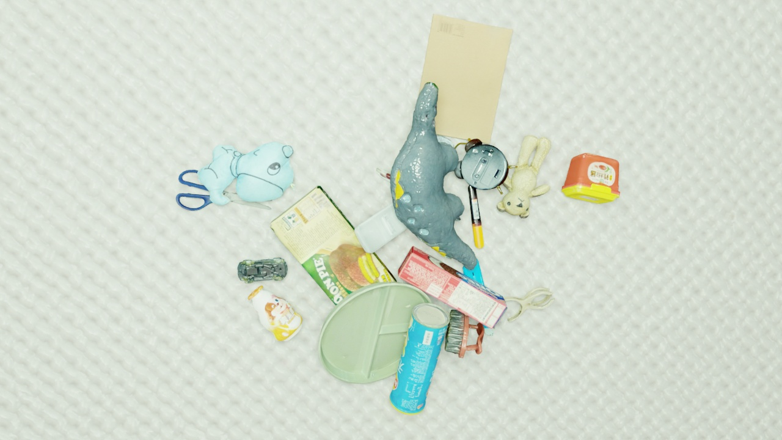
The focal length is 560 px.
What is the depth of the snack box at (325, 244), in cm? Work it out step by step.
Edges: (315, 187), (392, 281)
Actual size parallel to the image plane: about 22.3 cm
Size in the image = sqrt((392 - 315)^2 + (281 - 187)^2) = 122 px
Depth = focal length * actual size / size in the image = 560 * 22.3 / 122 = 102.4 cm
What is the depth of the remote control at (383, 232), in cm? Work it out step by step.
Edges: (359, 243), (396, 217)
Actual size parallel to the image plane: about 8.2 cm
Size in the image = sqrt((396 - 359)^2 + (243 - 217)^2) = 45 px
Depth = focal length * actual size / size in the image = 560 * 8.2 / 45 = 102.0 cm
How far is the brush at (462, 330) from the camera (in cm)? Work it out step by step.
Edges: (459, 311), (459, 357)
Actual size parallel to the image plane: about 8.4 cm
Size in the image = 357 - 311 = 46 px
Depth = focal length * actual size / size in the image = 560 * 8.4 / 46 = 102.3 cm
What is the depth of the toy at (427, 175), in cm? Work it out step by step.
Edges: (432, 82), (465, 267)
Actual size parallel to the image plane: about 33.0 cm
Size in the image = sqrt((465 - 432)^2 + (267 - 82)^2) = 188 px
Depth = focal length * actual size / size in the image = 560 * 33.0 / 188 = 98.3 cm
